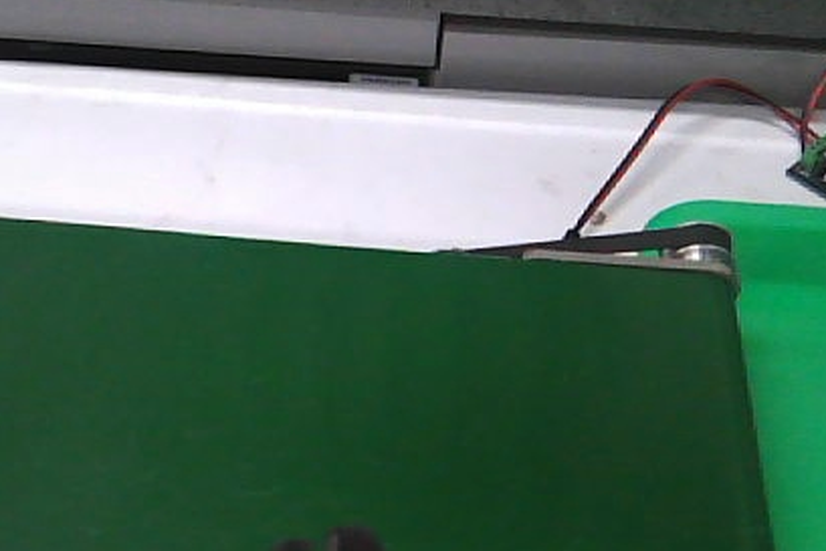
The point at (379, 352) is 0.064 metres above the work surface.
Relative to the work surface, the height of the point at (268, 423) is 0.064 metres.
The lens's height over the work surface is 0.349 metres.
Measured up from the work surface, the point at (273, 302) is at 0.065 metres.
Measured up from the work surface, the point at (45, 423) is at 0.065 metres.
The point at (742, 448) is 0.064 metres above the work surface.
